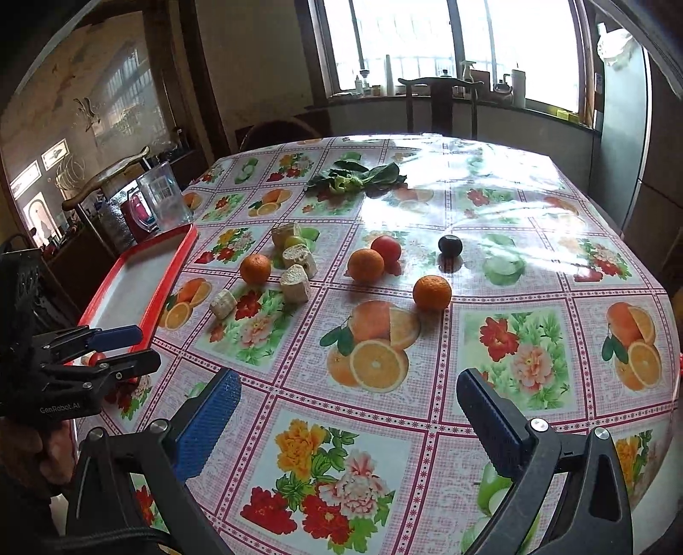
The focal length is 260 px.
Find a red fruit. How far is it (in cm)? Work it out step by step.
Pixel: (385, 245)
Edge pixels: (378, 237), (398, 260)
Apparent span = √((398 - 378)² + (260 - 237)²) = 30 px
True span ≈ 3.2 cm
Depth = focal length × true span / apparent span = 260 × 3.2 / 30 = 27.7 cm
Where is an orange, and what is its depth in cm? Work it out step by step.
Pixel: (432, 291)
Edge pixels: (432, 275), (432, 310)
Apparent span = 310 - 275 = 35 px
True span ≈ 3.0 cm
Depth = focal length × true span / apparent span = 260 × 3.0 / 35 = 22.3 cm
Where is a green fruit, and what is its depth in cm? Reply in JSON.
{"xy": [491, 482], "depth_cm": 12.1}
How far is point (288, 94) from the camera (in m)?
1.371
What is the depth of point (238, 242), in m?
0.371
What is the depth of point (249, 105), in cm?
144.3
